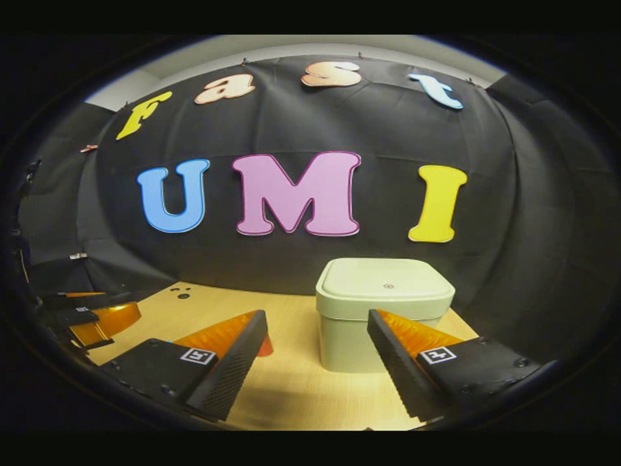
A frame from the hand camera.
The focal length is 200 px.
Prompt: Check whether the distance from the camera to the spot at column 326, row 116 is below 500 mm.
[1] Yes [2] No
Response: [1] Yes

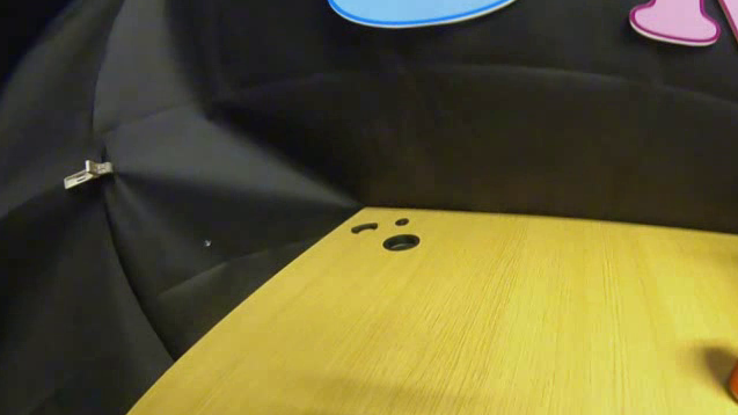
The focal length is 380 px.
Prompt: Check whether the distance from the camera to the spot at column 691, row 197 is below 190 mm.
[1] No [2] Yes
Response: [1] No

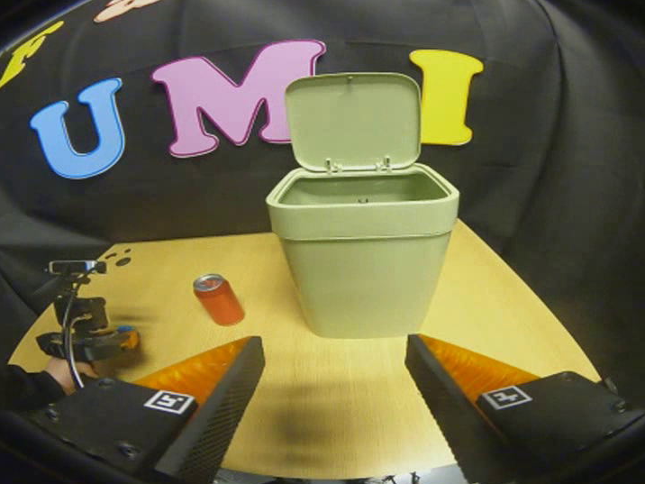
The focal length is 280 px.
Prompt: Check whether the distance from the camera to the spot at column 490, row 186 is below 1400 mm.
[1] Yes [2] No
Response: [1] Yes

